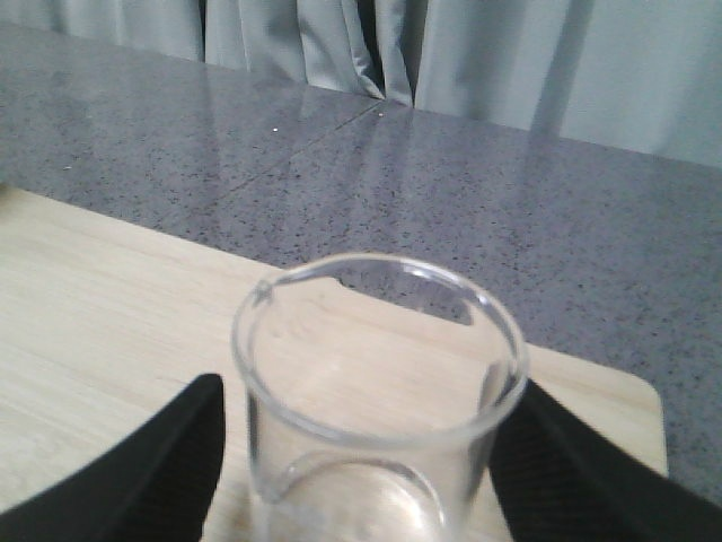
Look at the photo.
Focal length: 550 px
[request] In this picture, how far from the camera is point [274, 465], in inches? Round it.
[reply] 5 in
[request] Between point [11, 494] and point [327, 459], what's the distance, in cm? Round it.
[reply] 7 cm
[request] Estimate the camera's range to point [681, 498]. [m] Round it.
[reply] 0.07 m
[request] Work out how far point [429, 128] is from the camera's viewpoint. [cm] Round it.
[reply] 46 cm
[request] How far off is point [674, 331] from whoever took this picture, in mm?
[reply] 238 mm
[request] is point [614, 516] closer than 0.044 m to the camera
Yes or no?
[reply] No
